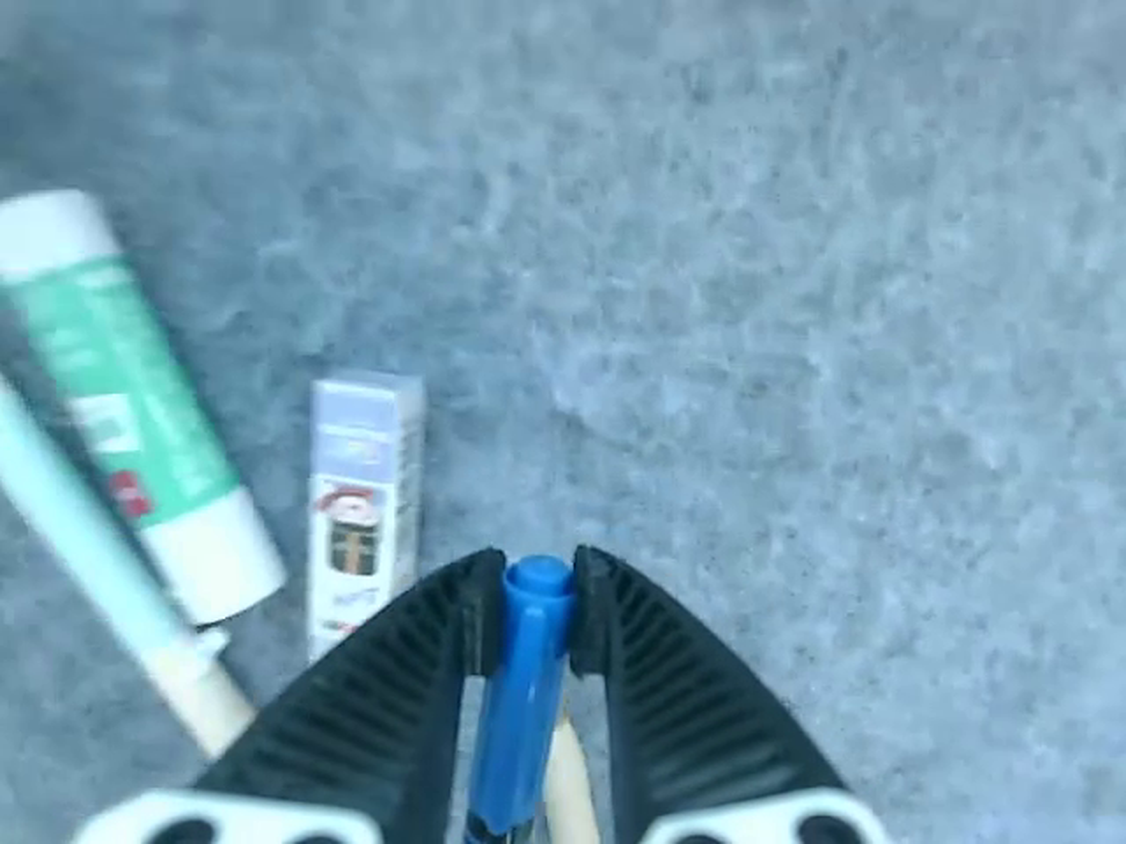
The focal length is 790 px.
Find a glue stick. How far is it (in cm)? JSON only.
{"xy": [153, 447], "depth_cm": 14.4}
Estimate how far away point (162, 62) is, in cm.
14.0
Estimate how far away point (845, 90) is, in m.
0.133
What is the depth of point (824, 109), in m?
0.134
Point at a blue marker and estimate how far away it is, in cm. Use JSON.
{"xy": [521, 693], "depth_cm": 11.8}
